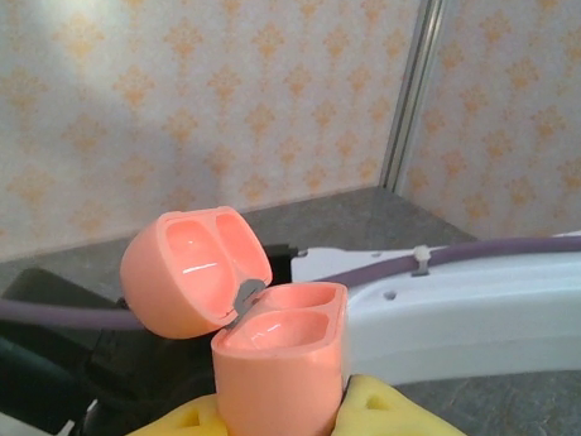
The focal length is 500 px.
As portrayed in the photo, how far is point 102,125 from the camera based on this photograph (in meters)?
0.67

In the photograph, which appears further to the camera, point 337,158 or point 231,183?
point 337,158

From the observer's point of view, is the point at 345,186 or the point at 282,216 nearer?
the point at 282,216

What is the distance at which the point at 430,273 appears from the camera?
0.23m

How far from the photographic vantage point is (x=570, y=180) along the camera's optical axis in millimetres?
809

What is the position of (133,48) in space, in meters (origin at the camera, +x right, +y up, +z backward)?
(-0.207, 0.223, -0.651)

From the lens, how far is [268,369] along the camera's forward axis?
0.07m

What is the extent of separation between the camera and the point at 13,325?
217mm

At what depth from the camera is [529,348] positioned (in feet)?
0.73

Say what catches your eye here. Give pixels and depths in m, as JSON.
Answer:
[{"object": "upright coral charging case", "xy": [278, 387], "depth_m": 0.071}]

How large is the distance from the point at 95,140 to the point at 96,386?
0.51 meters

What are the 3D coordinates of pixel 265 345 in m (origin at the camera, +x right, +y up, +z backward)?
(-0.004, -0.022, -0.084)

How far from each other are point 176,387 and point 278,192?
2.366ft

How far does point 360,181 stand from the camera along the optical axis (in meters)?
1.05

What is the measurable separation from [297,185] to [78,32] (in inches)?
18.34

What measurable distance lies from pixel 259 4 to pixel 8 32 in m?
0.34

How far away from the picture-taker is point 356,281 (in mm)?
221

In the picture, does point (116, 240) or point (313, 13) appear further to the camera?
point (313, 13)
